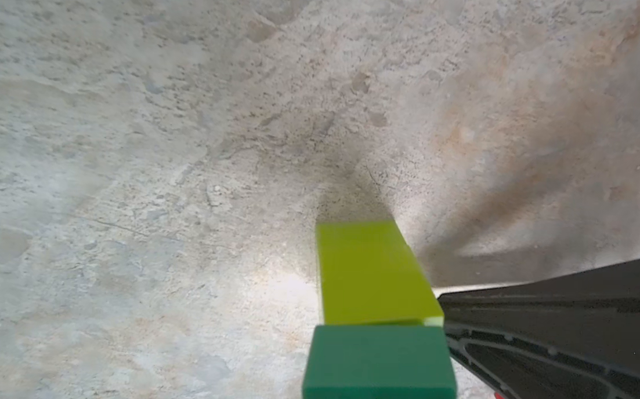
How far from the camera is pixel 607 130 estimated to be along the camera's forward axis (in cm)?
13.7

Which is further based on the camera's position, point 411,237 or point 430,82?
point 411,237

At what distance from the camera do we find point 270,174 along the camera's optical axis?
0.14 m

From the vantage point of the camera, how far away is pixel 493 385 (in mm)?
129

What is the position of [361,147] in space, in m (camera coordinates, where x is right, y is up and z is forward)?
(0.016, 0.017, 0.137)

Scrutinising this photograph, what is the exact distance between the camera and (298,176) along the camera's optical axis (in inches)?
5.52

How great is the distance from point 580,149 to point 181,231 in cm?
15.3

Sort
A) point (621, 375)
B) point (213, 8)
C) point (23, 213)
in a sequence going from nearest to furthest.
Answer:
point (621, 375) < point (213, 8) < point (23, 213)

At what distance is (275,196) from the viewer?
0.469 feet

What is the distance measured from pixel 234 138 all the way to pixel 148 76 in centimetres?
2.9

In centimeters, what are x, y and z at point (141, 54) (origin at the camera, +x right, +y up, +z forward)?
(-5.0, 4.0, 12.5)

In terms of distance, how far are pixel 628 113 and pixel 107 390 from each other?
0.23 metres

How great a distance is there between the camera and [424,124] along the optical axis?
135 millimetres

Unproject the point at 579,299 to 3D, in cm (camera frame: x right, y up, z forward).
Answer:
(8.2, -3.0, 11.0)

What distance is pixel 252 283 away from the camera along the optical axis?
15.6cm

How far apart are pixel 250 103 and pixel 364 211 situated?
0.05 metres

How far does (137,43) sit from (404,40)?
0.08 metres

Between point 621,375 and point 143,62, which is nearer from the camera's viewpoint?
point 621,375

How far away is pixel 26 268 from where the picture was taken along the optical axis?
149 millimetres

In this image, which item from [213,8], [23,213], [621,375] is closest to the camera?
[621,375]

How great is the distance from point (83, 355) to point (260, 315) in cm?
6.6

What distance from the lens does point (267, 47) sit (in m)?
0.12
